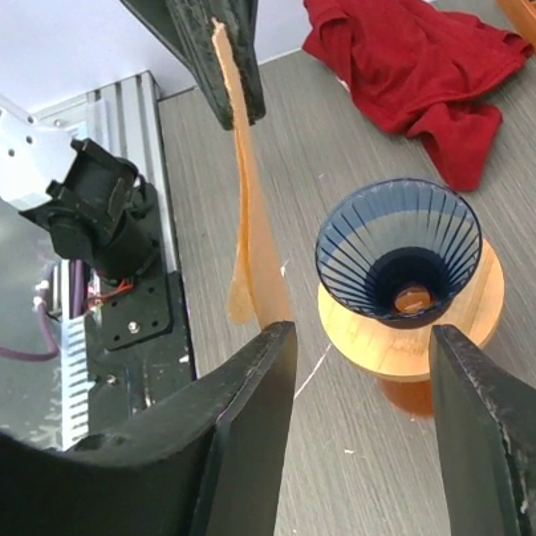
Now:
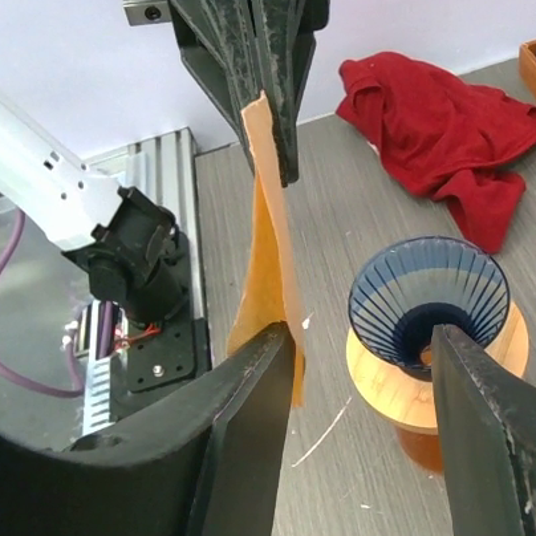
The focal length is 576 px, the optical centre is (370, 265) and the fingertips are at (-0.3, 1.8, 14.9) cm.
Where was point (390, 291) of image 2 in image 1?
[360, 238]
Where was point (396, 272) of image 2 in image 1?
[364, 218]
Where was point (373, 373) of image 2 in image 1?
[346, 324]
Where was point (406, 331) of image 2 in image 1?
[379, 278]
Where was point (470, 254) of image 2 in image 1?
[440, 195]
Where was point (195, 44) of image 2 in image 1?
out of view
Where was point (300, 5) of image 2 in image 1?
out of view
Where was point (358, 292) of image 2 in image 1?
[326, 241]
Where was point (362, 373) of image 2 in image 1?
[336, 324]
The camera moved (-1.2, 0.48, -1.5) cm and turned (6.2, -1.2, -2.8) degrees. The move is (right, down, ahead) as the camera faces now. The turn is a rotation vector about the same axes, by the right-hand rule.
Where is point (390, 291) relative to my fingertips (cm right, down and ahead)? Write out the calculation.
Match in image 1: (360, 238)
Lens distortion: small
With the camera's turn undone = (360, 238) rotated by (-6.2, 1.2, 2.8) degrees = (372, 300)
Shift in x = 372 − 390 = -18 px
Pixels from centre = 372 − 370 = 2 px
Depth = (focal length × move right − pixels from centre × move ahead) / shift = (576 × (-1.2) − 2 × (-1.5)) / (-18) = (-691.2 − (-3)) / (-18) = -688.2 / (-18) = 38.2 cm
Right of the camera = (x − centre x) × depth / focal length = (390 − 370) × 38.2 / 576 = 1.3 cm
Down from the camera = (y − centre y) × depth / focal length = (291 − 265) × 38.2 / 576 = 1.7 cm
From the fingertips = (right, down, depth) − fingertips = (1.3, 1.7, 38.2) − (-0.3, 1.8, 14.9) = (1.6, -0.1, 23.3) cm
If I closed now, would that point be between the fingertips? no
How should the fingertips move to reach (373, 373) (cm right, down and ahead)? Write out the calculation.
Match in image 1: (346, 324)
Lens distortion: small
With the camera's turn undone = (346, 324) rotated by (-6.2, 1.2, 2.8) degrees = (353, 387)
Shift in x = 353 − 373 = -20 px
Pixels from centre = 353 − 370 = -17 px
Depth = (focal length × move right − pixels from centre × move ahead) / shift = (576 × (-1.2) − (-17) × (-1.5)) / (-20) = (-691.2 − 25.5) / (-20) = -716.7 / (-20) = 35.8 cm
Right of the camera = (x − centre x) × depth / focal length = (373 − 370) × 35.8 / 576 = 0.2 cm
Down from the camera = (y − centre y) × depth / focal length = (373 − 265) × 35.8 / 576 = 6.7 cm
From the fingertips = (right, down, depth) − fingertips = (0.2, 6.7, 35.8) − (-0.3, 1.8, 14.9) = (0.5, 4.9, 20.9) cm
If I closed now, would that point be between the fingertips? no
